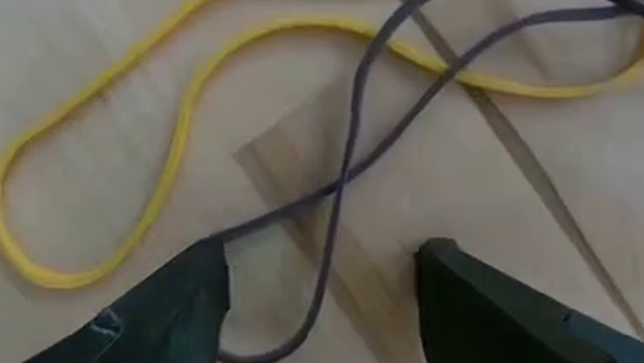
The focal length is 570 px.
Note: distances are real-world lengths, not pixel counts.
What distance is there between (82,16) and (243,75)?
3.4 centimetres

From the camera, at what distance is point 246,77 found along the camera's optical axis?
0.353ft

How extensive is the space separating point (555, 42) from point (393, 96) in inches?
1.26

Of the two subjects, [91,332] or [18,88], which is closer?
[91,332]

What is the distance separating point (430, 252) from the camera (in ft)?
0.334

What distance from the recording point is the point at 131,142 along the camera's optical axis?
0.107m

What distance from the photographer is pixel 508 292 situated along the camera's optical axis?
84 mm

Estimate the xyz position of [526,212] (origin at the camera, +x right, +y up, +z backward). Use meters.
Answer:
(0.038, -0.006, -0.110)

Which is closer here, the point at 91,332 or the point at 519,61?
the point at 91,332

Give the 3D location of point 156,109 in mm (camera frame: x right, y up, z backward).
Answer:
(-32, 14, -107)

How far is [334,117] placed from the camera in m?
0.108

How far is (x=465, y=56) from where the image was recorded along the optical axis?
0.354 ft

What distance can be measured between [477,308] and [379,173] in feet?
0.112

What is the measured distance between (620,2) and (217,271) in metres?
0.088

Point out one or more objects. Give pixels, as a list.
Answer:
- yellow band (182, 130)
- grey rubber band (419, 88)

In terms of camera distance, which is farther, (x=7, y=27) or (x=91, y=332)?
(x=7, y=27)

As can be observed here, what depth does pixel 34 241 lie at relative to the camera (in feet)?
0.350

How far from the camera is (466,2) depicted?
10.9 cm
